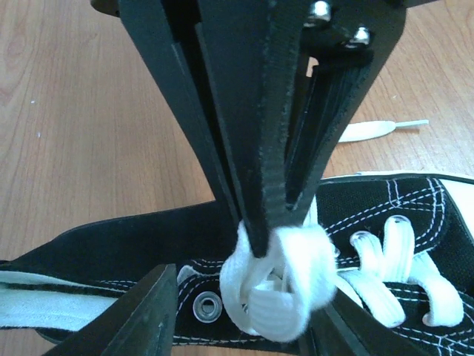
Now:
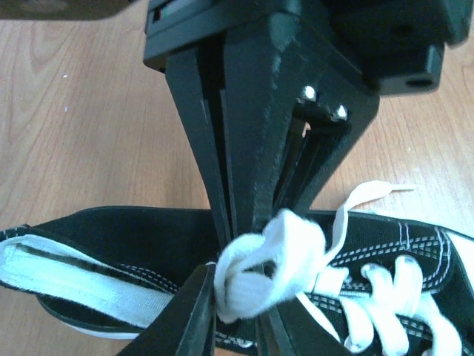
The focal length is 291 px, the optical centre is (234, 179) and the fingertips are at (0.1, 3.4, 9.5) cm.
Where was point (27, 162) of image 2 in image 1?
[12, 195]
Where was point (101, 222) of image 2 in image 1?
[79, 243]
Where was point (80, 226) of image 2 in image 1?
[56, 251]
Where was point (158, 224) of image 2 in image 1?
[136, 232]
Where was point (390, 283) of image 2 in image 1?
[379, 249]
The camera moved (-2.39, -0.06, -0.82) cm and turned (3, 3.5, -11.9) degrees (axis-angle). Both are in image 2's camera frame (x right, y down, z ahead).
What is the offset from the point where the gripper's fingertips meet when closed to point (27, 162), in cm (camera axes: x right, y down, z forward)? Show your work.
In image 1: (12, 195)
Lens distortion: small
Corrected for the turn = (12, 195) rotated by (-3, -3.5, 11.9) degrees = (-17, 161)
Shift in x = -17 - 27 = -44 px
Pixels from centre = -17 - 234 = -251 px
Depth = (focal length * move right - pixels from centre * move ahead) / shift = (291 * (-2.39) - (-251) * (-0.82)) / (-44) = (-695.49 - 205.82) / (-44) = -901.31 / (-44) = 20.5 cm
Right of the camera ~ -14.8 cm
Down from the camera ~ -1.2 cm
Offset = (right, down, depth) - fingertips = (-14.8, -1.2, 20.5) - (0.1, 3.4, 9.5) = (-14.9, -4.6, 11.0) cm
Between the fingers? no
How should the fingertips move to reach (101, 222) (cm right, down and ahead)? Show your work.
In image 1: (79, 243)
Lens distortion: small
Corrected for the turn = (79, 243) rotated by (-3, -3.5, 11.9) degrees = (42, 225)
Shift in x = 42 - 101 = -59 px
Pixels from centre = 42 - 234 = -192 px
Depth = (focal length * move right - pixels from centre * move ahead) / shift = (291 * (-2.39) - (-192) * (-0.82)) / (-59) = (-695.49 - 157.44) / (-59) = -852.93 / (-59) = 14.5 cm
Right of the camera = (x - centre x) * depth / focal length = (101 - 234) * 14.5 / 291 = -6.6 cm
Down from the camera = (y - centre y) * depth / focal length = (222 - 179) * 14.5 / 291 = 2.1 cm
Offset = (right, down, depth) - fingertips = (-6.6, 2.1, 14.5) - (0.1, 3.4, 9.5) = (-6.7, -1.3, 5.0) cm
Between the fingers? no
